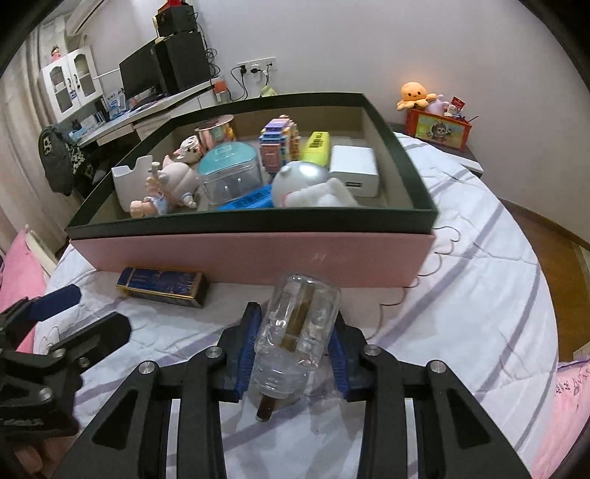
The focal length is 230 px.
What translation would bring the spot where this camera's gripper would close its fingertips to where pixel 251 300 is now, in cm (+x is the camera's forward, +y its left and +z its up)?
(0.6, 2.5, 0.7)

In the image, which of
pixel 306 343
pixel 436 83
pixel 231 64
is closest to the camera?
pixel 306 343

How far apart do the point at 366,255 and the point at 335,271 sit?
0.020 m

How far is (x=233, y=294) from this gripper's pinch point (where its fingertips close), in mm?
39

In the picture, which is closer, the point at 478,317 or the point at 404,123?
the point at 478,317

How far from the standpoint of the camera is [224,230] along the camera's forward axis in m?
0.106

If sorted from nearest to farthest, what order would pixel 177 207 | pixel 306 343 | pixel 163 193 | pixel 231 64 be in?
pixel 306 343
pixel 163 193
pixel 177 207
pixel 231 64

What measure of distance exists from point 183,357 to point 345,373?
0.096 m

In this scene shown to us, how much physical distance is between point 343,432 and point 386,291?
0.083 m

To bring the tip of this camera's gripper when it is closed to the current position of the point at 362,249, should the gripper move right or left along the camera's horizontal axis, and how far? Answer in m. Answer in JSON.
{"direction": "right", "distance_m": 0.032}

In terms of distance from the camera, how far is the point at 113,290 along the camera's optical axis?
15.0 cm

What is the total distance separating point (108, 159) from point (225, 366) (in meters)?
2.003

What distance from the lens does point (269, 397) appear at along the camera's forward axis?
0.309 ft

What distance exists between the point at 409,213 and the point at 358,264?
0.124 ft

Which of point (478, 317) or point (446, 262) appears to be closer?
point (478, 317)

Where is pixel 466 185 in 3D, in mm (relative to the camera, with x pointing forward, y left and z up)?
(178, -183, 71)

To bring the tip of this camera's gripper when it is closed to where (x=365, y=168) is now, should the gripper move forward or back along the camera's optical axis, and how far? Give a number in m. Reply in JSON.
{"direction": "forward", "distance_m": 0.035}

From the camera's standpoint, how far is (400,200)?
0.129m

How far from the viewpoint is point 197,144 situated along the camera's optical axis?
0.244 metres

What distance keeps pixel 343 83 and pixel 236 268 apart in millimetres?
1293

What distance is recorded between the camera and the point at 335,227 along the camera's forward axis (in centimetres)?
9.7

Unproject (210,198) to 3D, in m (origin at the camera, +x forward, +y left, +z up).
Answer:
(0.175, 0.066, 0.044)

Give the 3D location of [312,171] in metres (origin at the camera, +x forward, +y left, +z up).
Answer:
(0.130, -0.013, 0.048)

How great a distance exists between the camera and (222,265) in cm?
12.7

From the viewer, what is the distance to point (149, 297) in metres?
0.138

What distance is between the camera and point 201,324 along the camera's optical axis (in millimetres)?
128
